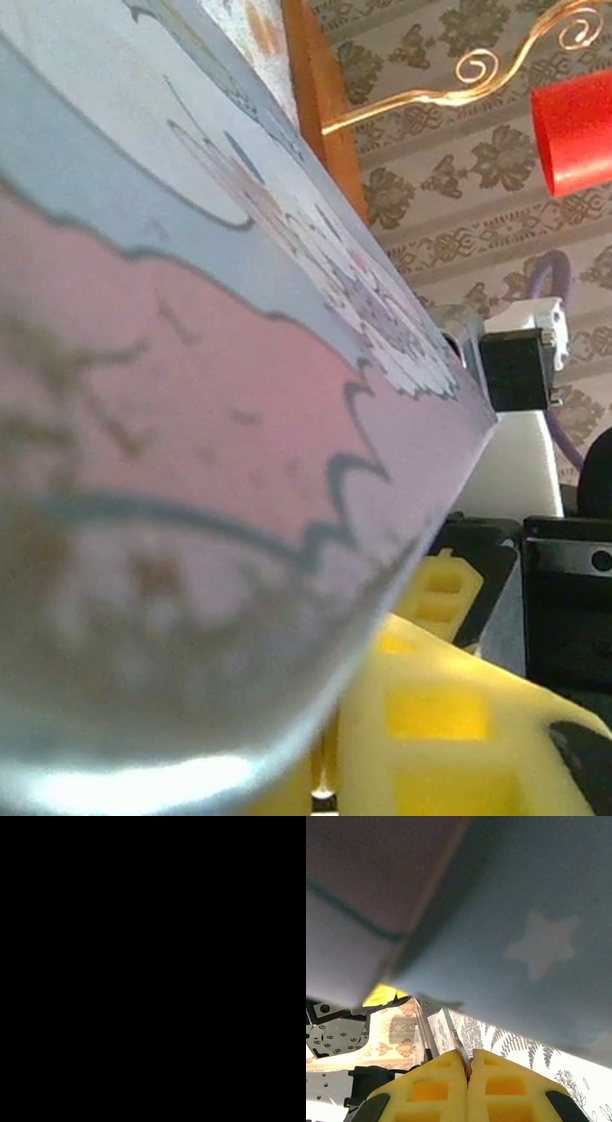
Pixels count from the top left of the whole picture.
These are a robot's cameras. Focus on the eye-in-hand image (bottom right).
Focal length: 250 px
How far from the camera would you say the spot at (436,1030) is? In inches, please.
The camera is 18.6 in from the spot at (436,1030).

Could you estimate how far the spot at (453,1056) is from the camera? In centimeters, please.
8.4 cm or so.

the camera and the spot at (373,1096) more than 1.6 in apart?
Yes.

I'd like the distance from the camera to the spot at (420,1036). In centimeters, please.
Depth: 64.8 cm.

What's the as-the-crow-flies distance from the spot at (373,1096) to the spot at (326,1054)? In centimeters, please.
~25.3 cm

